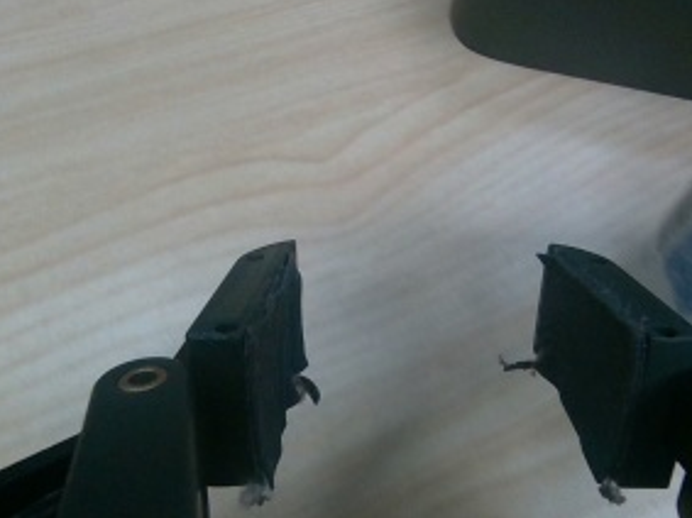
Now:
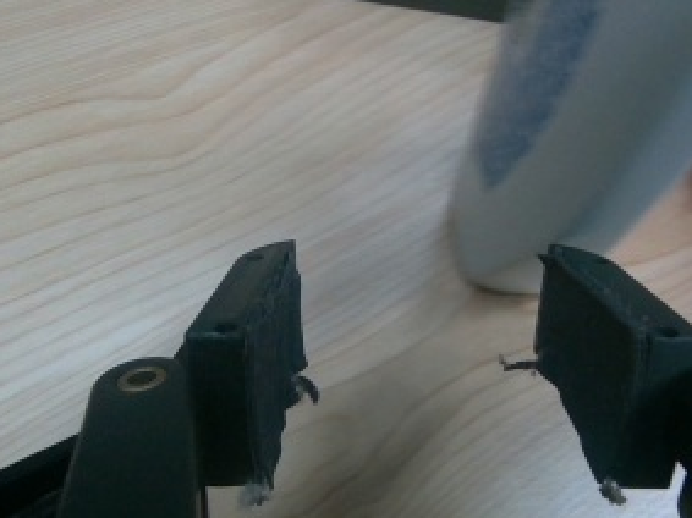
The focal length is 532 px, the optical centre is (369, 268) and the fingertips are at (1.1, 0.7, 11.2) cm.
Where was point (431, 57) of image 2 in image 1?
[594, 132]
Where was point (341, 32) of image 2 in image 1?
[501, 100]
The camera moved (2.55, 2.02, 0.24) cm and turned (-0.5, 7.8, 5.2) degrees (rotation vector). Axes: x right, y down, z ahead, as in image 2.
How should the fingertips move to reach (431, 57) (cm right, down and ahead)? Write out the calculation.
Same point in image 1: (594, 132)
Lens distortion: small
With the camera's turn undone = (594, 132) rotated by (0.5, -7.8, -5.2) degrees = (501, 117)
Parallax in x = 501 - 431 = 70 px
Pixels from centre = 501 - 369 = 132 px
Depth = (focal length × move right - pixels from centre × move ahead) / parallax = (532 × 2.55 - 132 × 0.24) / 70 = (1356.6 - 31.68) / 70 = 1324.92 / 70 = 18.9 cm
Right of the camera = (x - centre x) × depth / focal length = (431 - 369) × 18.9 / 532 = 2.2 cm
Down from the camera = (y - centre y) × depth / focal length = (57 - 268) × 18.9 / 532 = -7.5 cm
From the fingertips = (right, down, depth) - fingertips = (2.2, -7.5, 18.9) - (1.1, 0.7, 11.2) = (1.1, -8.2, 7.7) cm
Between the fingers? no
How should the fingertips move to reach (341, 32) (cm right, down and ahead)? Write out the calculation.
Same point in image 1: (501, 100)
Lens distortion: small
With the camera's turn undone = (501, 100) rotated by (0.5, -7.8, -5.2) degrees = (411, 91)
Parallax in x = 411 - 341 = 70 px
Pixels from centre = 411 - 369 = 42 px
Depth = (focal length × move right - pixels from centre × move ahead) / parallax = (532 × 2.55 - 42 × 0.24) / 70 = (1356.6 - 10.08) / 70 = 1346.52 / 70 = 19.2 cm
Right of the camera = (x - centre x) × depth / focal length = (341 - 369) × 19.2 / 532 = -1.0 cm
Down from the camera = (y - centre y) × depth / focal length = (32 - 268) × 19.2 / 532 = -8.5 cm
From the fingertips = (right, down, depth) - fingertips = (-1.0, -8.5, 19.2) - (1.1, 0.7, 11.2) = (-2.1, -9.2, 8.0) cm
Between the fingers? no
